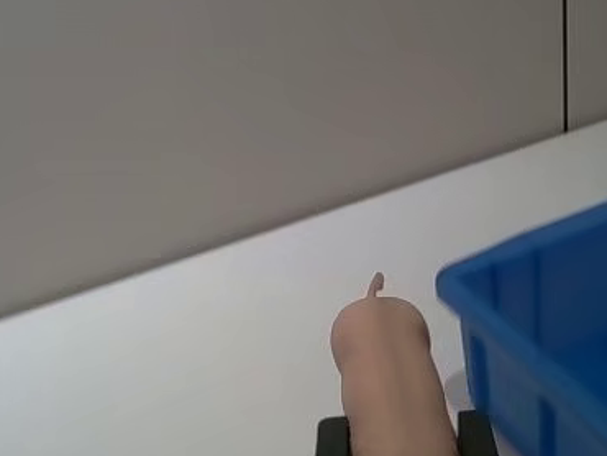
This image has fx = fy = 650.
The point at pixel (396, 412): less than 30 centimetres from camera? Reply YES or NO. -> YES
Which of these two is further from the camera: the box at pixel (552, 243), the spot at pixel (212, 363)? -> the spot at pixel (212, 363)
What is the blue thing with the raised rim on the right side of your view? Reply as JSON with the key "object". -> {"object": "plastic bin"}
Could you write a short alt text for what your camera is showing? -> A robot gripper holds a smooth pinkish-tan object with a small tail-like tip over a white surface, next to a blue plastic bin.
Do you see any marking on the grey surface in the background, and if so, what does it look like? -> Yes, a thin dark vertical line runs down it near the right side.
